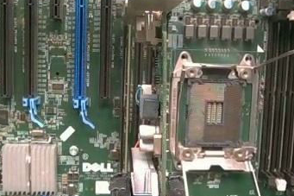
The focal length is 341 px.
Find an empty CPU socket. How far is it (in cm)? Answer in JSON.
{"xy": [214, 105], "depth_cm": 29.4}
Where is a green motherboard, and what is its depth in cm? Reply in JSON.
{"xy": [60, 94], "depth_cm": 28.7}
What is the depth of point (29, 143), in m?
0.29
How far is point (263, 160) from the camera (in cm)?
30.0
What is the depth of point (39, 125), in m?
0.29
